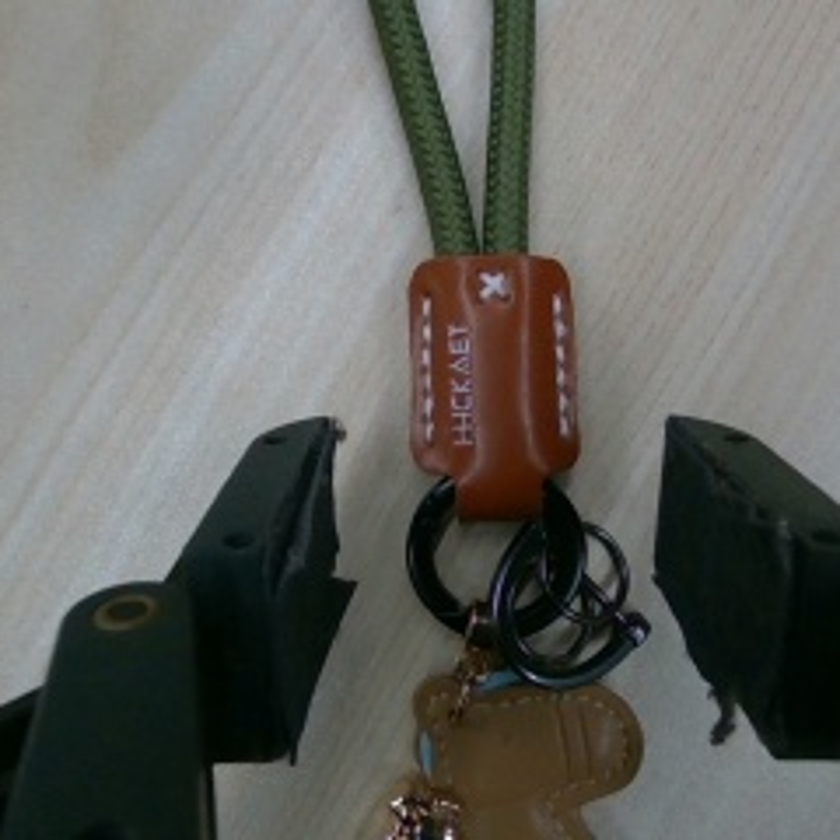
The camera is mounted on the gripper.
1. how long is the tan leather charm located at 495,439 actually, not in the image
Measure in cm.
Approximately 3.8 centimeters
2. how far away is the tan leather charm located at 495,439 from the tan leather tag located at 544,750
Measure in cm.
Approximately 4.8 centimeters
3. Planning a pinch grasp on the tan leather charm located at 495,439: how wide is it? Measure in cm.
Approximately 2.4 centimeters
